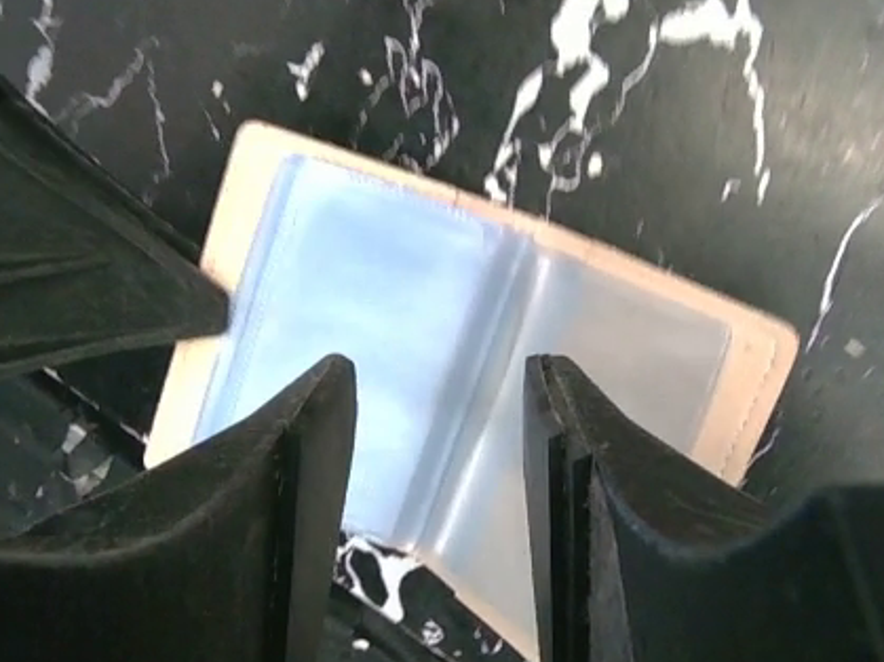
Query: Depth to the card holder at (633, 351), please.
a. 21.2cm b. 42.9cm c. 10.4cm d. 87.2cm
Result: a
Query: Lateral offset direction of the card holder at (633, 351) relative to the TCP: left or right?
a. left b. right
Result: b
